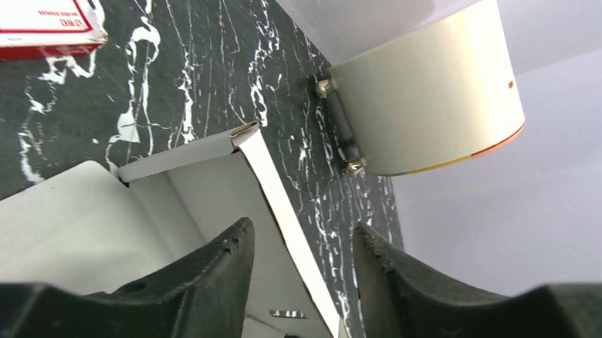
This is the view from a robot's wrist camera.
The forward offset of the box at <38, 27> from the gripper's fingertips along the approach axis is 6.5 centimeters.
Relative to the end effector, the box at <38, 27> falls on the left.
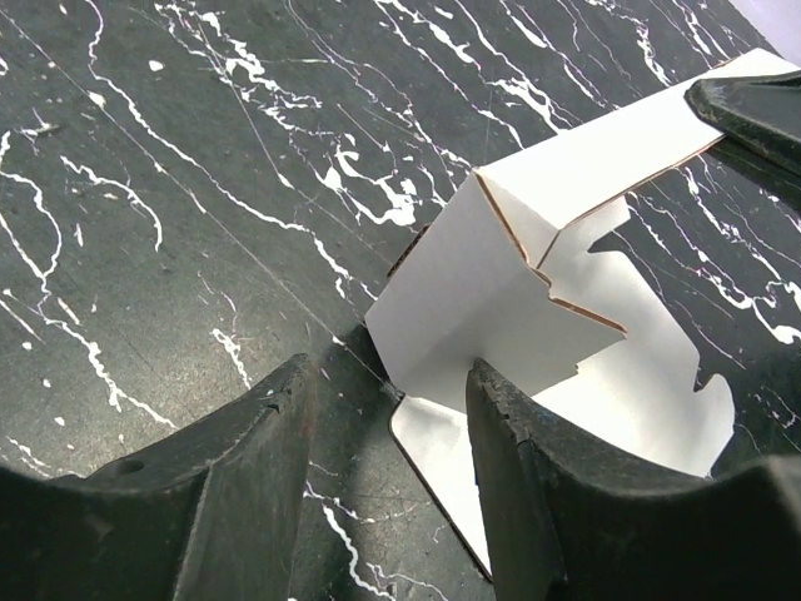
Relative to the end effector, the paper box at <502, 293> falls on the right.
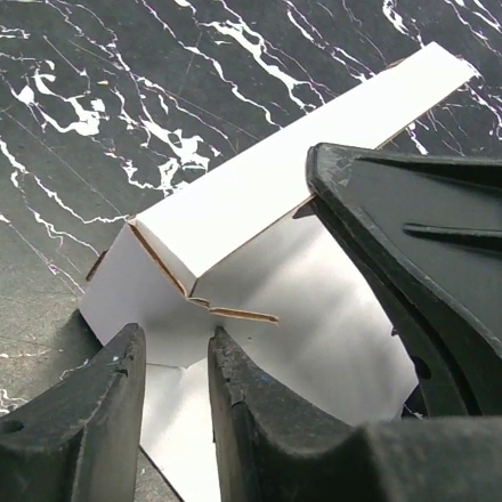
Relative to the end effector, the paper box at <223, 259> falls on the right.
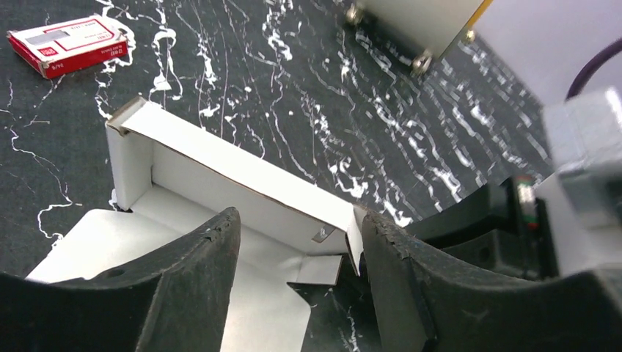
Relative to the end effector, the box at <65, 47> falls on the left.
